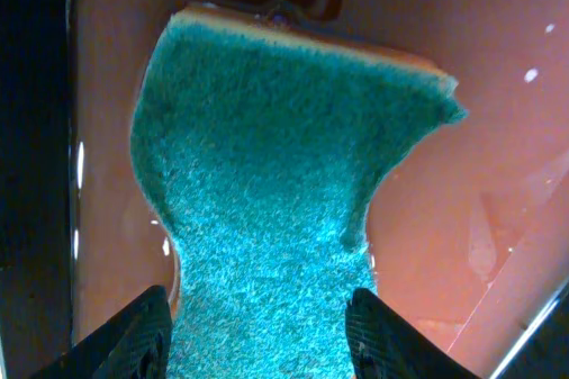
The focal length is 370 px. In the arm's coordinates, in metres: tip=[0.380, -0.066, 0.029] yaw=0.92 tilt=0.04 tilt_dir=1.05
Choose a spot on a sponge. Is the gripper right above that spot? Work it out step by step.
Sponge: pixel (258, 165)
Where the gripper would land: (254, 273)
Offset right in the picture ≈ 0.000 m
Offset up in the picture ≈ 0.034 m
Picture right, in the arm's axes = (cos(yaw), sin(yaw)) = (cos(0.92), sin(0.92)) = (0.606, 0.796)
Picture up, in the arm's axes = (-sin(yaw), cos(yaw)) = (-0.796, 0.606)
Move = offset right * picture right + offset up * picture up = 0.000 * (0.606, 0.796) + 0.034 * (-0.796, 0.606) = (-0.027, 0.021) m
Goal = tip + move = (0.380, -0.066) + (-0.027, 0.021) = (0.353, -0.045) m
Length of the move = sqrt((-0.027)^2 + 0.021^2) = 0.034 m
Lined up (within 0.02 m)? 0.034 >= 0.02, so no
